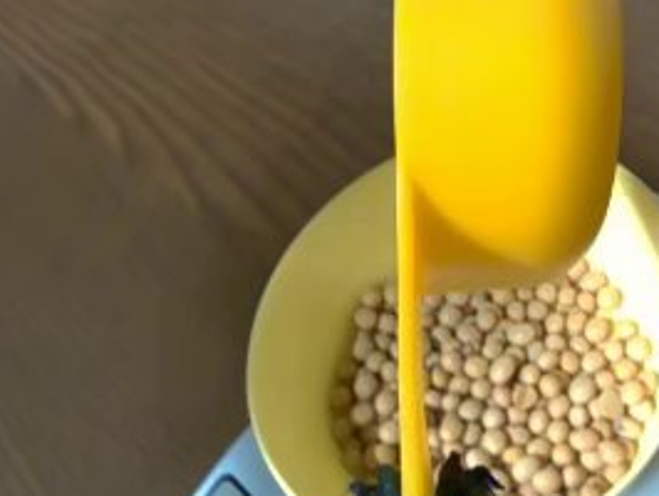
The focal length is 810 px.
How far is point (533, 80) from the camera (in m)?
0.101
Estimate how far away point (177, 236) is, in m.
0.379
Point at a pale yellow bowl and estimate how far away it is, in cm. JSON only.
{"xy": [335, 264], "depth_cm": 24.5}
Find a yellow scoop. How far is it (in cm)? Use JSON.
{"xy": [504, 21], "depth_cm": 10.2}
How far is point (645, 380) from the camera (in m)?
0.215
